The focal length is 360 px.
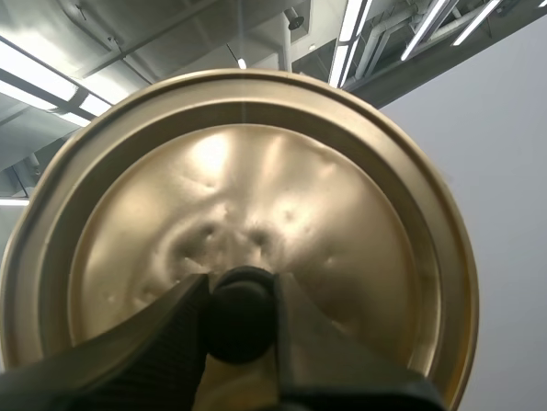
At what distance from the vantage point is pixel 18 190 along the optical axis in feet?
9.18

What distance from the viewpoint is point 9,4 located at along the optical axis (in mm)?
1528

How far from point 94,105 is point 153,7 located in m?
0.76

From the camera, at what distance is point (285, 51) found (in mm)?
2712

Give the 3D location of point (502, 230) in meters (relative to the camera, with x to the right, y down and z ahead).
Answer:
(0.264, 0.029, 0.408)

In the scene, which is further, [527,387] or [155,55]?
[155,55]

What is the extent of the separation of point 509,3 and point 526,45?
140.03 inches

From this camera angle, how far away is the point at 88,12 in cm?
169.2

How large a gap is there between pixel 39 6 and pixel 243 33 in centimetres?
114.2

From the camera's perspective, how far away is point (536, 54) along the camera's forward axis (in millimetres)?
419

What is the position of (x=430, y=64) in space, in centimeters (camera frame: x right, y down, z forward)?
(154.8, -138.7, 345.4)

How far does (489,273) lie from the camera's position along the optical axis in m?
0.41

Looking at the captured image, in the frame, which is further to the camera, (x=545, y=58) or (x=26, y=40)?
(x=26, y=40)

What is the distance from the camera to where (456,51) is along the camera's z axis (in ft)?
11.22

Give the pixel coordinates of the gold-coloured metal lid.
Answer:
(256, 191)

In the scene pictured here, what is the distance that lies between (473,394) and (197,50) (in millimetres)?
2311

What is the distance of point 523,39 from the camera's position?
0.43m

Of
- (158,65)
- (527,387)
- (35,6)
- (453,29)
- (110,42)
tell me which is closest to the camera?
(527,387)

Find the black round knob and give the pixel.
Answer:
(243, 323)
